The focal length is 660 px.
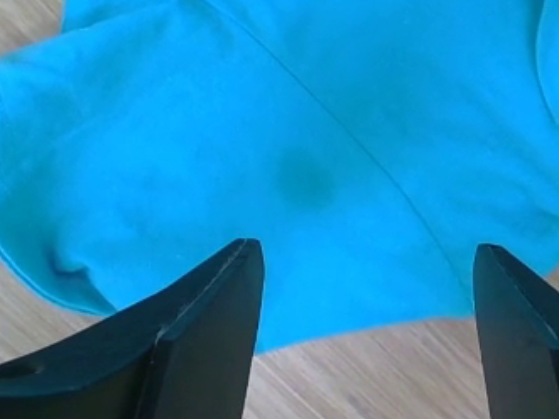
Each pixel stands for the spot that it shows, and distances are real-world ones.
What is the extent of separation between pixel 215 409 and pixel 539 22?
0.196 m

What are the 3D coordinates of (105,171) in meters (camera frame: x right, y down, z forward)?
(-0.063, -0.014, 0.254)

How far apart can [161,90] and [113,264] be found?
2.59 inches

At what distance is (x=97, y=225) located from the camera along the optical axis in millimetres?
255

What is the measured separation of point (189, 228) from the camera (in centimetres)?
25.8

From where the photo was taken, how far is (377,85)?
248mm

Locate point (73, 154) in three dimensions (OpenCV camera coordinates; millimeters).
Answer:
(-73, -20, 249)

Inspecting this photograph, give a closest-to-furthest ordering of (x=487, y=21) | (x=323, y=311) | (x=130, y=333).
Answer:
1. (x=130, y=333)
2. (x=487, y=21)
3. (x=323, y=311)

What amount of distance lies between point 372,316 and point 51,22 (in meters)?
0.164

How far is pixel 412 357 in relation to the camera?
27.6 cm

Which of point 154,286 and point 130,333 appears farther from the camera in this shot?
point 154,286

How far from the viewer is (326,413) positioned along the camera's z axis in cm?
28.0

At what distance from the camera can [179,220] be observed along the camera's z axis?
257mm

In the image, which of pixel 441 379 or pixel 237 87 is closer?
pixel 237 87

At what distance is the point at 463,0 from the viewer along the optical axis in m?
0.242

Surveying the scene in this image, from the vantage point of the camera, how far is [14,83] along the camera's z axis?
0.228 metres

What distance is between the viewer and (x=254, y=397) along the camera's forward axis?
27.8 centimetres

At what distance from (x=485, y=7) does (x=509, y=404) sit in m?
0.177

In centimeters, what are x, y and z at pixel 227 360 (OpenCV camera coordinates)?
(-0.9, 2.7, 12.1)

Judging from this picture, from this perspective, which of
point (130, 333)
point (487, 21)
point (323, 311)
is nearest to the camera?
point (130, 333)

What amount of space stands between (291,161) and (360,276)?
0.054m

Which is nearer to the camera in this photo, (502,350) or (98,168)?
(502,350)

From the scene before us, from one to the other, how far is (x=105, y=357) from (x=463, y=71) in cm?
19.9
